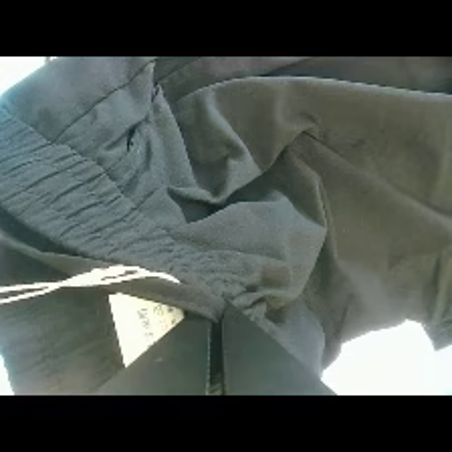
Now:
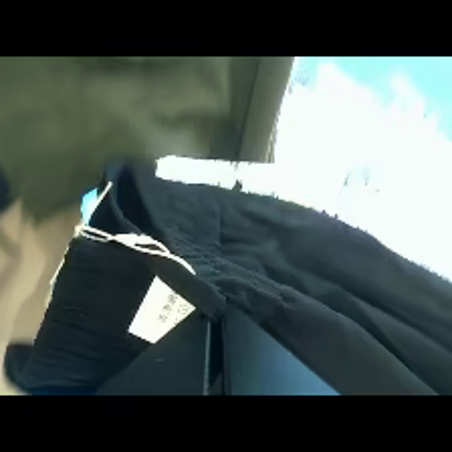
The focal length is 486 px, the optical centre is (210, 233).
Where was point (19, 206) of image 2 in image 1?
out of view
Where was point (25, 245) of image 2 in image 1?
out of view
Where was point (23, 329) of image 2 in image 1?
out of view
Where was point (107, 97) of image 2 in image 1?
out of view
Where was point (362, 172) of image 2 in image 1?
out of view
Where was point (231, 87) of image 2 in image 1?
out of view
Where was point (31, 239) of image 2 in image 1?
out of view
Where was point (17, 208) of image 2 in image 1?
out of view
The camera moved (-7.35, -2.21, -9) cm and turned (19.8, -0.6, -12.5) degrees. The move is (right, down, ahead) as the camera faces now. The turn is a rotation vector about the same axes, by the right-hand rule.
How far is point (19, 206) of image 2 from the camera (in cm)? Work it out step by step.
Same point in image 1: out of view, so can't triangulate
Depth by eye ≈ 32.7 cm
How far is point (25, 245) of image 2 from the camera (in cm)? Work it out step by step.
Same point in image 1: out of view, so can't triangulate
Depth by eye ≈ 32.6 cm
